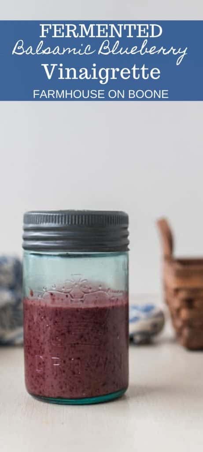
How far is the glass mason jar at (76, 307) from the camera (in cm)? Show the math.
Opposite edges: (76, 210), (75, 404)
Actual span ≈ 13.1 cm
Span in the image = √((76 - 75)² + (404 - 210)²) = 194 px
Focal length ≈ 850 px
Distance from the camera = focal length × actual span / span in the image = 850 × 13.1 / 194 = 57.4 cm
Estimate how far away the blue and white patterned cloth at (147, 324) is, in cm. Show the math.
Opposite edges: (147, 304), (147, 344)
Actual span ≈ 3.9 cm
Span in the image = 344 - 304 = 40 px
Distance from the camera = focal length × actual span / span in the image = 850 × 3.9 / 40 = 82.9 cm
